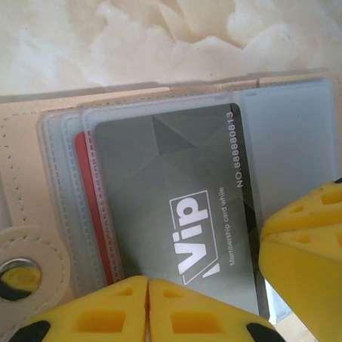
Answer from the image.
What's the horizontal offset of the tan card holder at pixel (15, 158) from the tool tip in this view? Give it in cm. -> 3.8 cm left.
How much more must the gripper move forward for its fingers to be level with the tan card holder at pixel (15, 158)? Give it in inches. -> Approx. 0.4 in.
